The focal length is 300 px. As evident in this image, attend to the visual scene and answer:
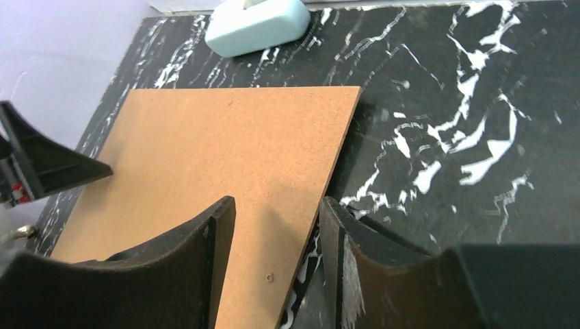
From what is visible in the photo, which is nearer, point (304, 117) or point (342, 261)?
point (342, 261)

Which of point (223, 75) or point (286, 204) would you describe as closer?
point (286, 204)

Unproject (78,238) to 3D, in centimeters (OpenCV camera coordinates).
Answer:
(-25.9, 8.7, 35.7)

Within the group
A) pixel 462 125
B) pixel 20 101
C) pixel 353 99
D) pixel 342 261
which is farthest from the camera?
pixel 20 101

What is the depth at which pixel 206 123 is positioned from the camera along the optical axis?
0.837 ft

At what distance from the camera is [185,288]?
0.078m

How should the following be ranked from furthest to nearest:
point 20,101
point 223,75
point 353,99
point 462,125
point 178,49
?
1. point 20,101
2. point 178,49
3. point 223,75
4. point 353,99
5. point 462,125

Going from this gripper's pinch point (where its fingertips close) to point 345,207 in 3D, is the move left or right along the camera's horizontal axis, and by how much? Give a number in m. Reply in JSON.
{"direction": "right", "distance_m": 0.035}

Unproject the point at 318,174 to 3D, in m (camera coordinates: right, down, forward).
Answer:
(0.015, 0.004, 0.159)

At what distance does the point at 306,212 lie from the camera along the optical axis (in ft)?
0.509

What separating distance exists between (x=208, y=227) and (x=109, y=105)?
50.0 cm

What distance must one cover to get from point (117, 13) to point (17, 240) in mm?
450

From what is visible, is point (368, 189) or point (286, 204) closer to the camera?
point (368, 189)

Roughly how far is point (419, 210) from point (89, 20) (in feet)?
2.137

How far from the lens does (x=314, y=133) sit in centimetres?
17.0

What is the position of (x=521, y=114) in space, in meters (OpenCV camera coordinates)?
(0.089, -0.021, 0.113)

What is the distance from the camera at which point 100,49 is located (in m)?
0.555

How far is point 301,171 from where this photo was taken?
0.167 m

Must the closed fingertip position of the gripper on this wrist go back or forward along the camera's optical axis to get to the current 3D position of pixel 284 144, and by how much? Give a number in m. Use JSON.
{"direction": "forward", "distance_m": 0.034}

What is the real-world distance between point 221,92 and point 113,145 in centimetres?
22.0

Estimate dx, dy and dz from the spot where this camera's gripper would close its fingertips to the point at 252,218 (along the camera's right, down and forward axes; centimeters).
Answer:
(-1.5, 1.4, 3.1)

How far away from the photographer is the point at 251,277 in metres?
0.165

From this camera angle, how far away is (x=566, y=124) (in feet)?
0.339

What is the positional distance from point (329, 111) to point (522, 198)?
0.098m

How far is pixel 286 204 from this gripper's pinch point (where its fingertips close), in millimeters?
18

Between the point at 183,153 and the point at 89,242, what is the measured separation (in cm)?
17.9

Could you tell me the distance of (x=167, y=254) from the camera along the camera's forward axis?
74mm
